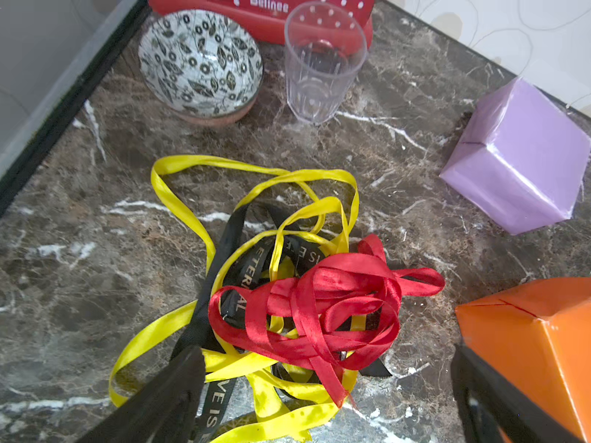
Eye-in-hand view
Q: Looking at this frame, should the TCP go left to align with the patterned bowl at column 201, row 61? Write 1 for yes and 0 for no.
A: 1
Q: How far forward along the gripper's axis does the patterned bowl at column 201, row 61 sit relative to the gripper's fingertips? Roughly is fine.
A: 271 mm
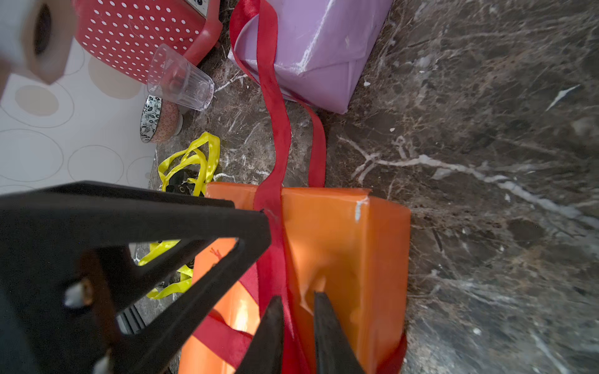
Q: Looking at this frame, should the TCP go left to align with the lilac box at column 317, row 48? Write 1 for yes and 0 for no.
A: 0
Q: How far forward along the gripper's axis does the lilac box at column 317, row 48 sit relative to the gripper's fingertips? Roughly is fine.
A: 133 mm
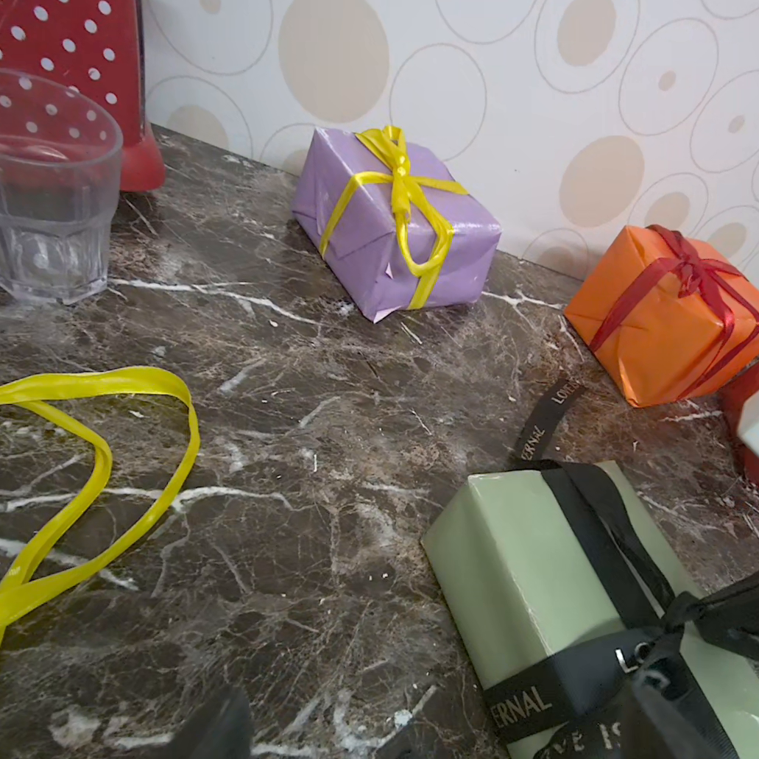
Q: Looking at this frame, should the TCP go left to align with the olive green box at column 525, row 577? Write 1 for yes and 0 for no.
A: 0
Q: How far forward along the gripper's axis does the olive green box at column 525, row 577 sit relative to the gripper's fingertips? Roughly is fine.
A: 128 mm
